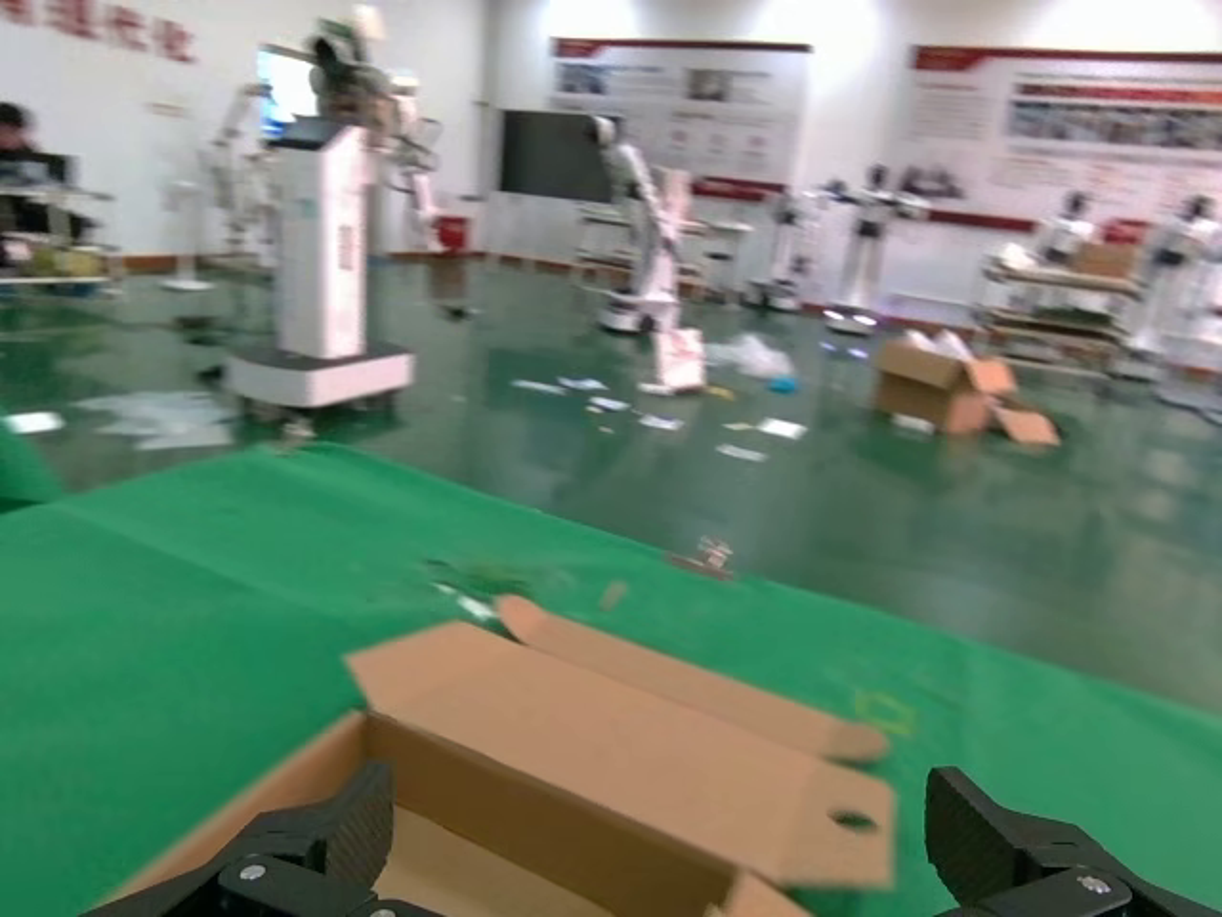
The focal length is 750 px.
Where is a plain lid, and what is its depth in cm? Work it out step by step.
Position in the image: (749, 801)
Edge pixels: (367, 650), (890, 856)
Span in the image = √((890 - 367)² + (856 - 650)²) = 562 px
Actual span ≈ 32.2 cm
Distance = focal length · actual span / span in the image = 750 · 32.2 / 562 = 43.0 cm
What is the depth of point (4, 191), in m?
4.271
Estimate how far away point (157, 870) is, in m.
0.306
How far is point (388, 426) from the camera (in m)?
3.219
